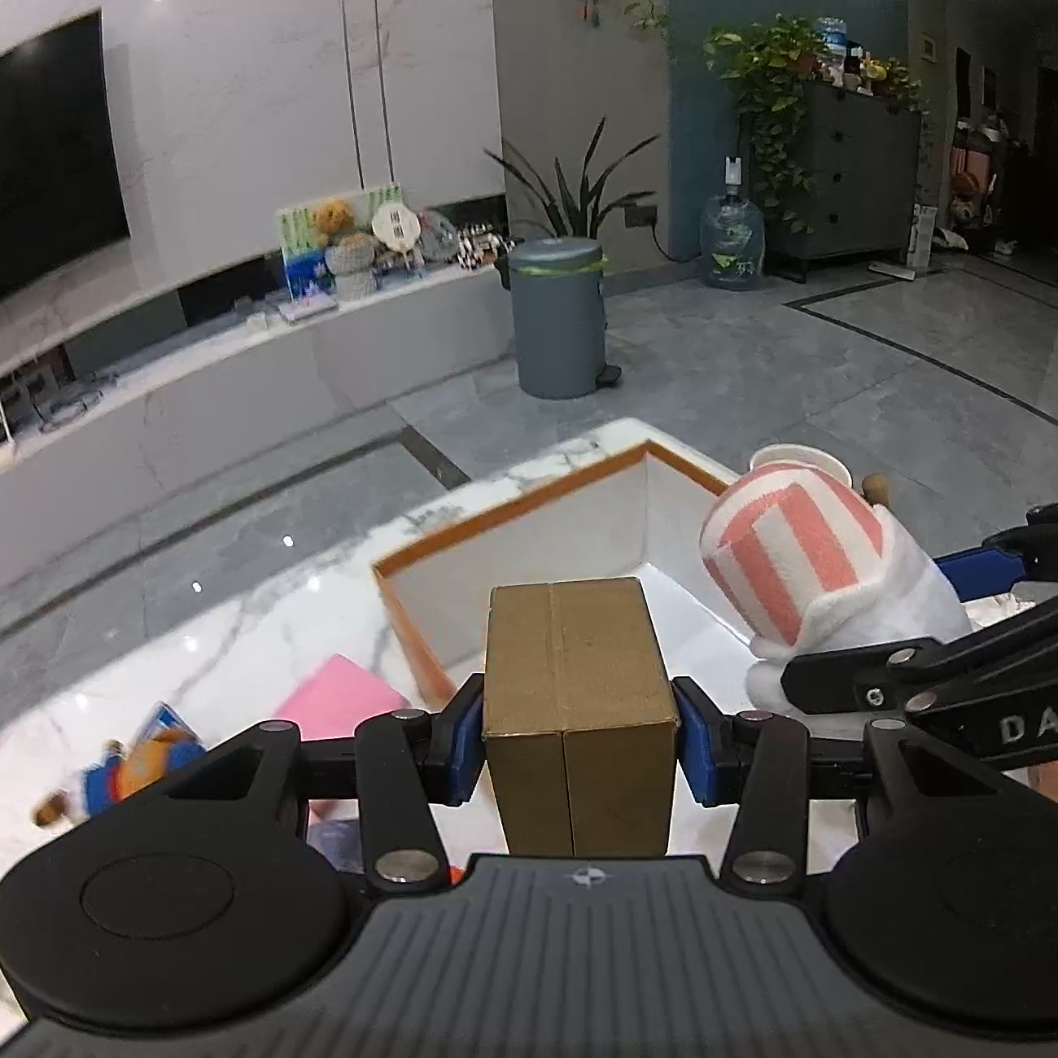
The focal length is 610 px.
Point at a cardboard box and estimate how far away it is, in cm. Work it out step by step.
Position in the image: (579, 708)
Edges: (484, 720), (676, 717)
Size in pixels = sqrt((676 - 484)^2 + (720 - 717)^2) = 192 px
True size: about 3.7 cm
Distance = focal length * true size / size in pixels = 610 * 3.7 / 192 = 11.8 cm
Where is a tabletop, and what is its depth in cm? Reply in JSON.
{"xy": [178, 644], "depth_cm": 44.0}
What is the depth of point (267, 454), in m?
1.482
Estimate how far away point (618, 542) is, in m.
0.462
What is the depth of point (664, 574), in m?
0.478
